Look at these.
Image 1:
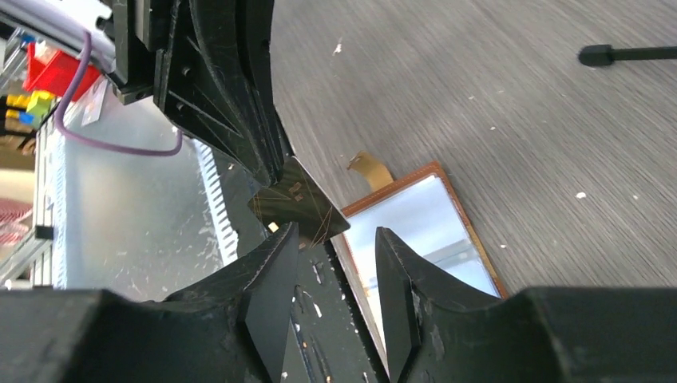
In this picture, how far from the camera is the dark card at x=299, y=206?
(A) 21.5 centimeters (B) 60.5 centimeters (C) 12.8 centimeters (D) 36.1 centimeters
(A)
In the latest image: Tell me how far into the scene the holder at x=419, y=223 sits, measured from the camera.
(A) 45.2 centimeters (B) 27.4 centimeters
(B)
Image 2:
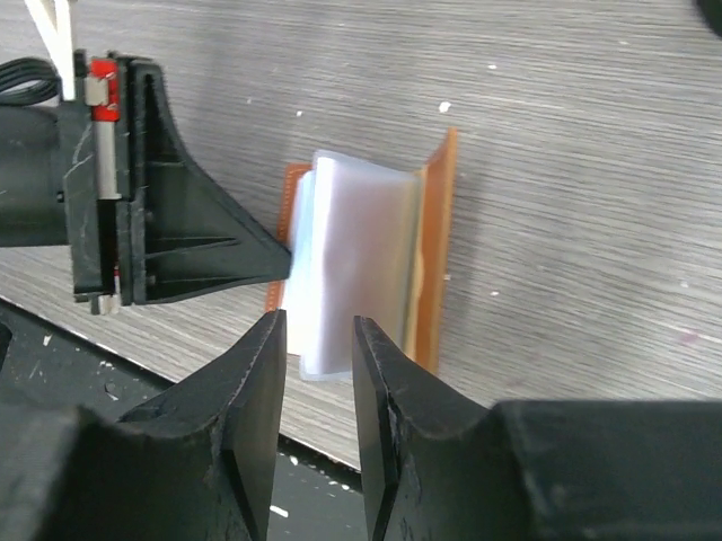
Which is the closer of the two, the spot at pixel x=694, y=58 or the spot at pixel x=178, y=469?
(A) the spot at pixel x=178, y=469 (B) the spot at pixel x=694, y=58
(A)
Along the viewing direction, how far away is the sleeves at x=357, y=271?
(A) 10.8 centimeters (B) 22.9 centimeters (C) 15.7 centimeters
(B)
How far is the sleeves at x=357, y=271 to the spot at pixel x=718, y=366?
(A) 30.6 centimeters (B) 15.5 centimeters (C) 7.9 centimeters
(B)
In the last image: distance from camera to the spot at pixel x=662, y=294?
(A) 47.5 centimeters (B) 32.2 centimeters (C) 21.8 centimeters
(C)
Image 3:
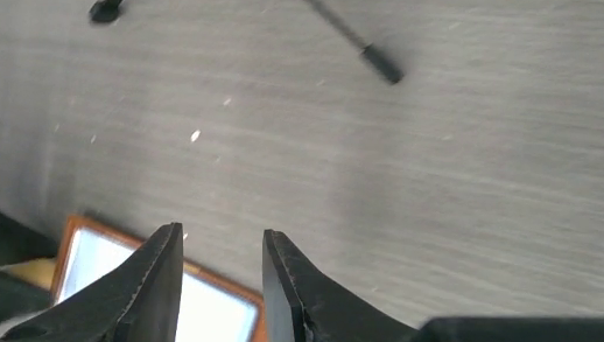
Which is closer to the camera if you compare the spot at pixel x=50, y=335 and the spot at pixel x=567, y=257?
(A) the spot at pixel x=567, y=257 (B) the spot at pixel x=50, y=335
(B)
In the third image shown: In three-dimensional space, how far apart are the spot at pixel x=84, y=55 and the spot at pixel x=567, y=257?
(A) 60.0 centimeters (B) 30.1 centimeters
(B)
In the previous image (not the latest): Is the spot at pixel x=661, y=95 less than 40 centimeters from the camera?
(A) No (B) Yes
(B)
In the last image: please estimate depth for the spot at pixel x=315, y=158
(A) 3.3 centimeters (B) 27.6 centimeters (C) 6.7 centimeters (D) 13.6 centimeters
(B)
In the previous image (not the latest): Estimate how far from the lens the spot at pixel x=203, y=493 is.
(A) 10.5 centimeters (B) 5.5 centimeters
(B)
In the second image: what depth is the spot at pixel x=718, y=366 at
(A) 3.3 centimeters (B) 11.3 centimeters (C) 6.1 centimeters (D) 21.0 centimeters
(D)
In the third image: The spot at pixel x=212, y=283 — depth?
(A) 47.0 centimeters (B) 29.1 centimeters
(B)
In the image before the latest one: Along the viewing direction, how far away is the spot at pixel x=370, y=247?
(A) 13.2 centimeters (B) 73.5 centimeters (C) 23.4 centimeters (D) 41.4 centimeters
(C)
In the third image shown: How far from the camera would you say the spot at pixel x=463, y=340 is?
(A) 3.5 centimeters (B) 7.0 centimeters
(A)
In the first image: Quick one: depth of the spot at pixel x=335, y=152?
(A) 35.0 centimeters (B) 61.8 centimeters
(A)
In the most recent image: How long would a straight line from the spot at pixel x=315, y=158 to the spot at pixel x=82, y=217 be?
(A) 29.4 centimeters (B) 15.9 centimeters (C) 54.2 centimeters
(B)
